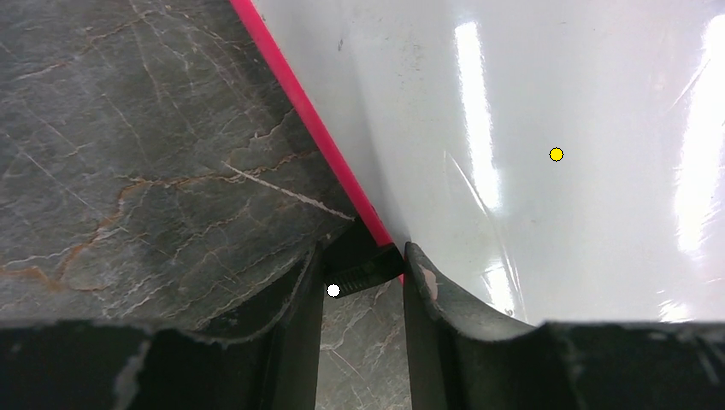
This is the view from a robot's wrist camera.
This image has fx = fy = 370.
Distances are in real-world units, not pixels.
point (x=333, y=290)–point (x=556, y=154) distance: 120mm
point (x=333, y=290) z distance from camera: 151mm
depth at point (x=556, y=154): 172mm
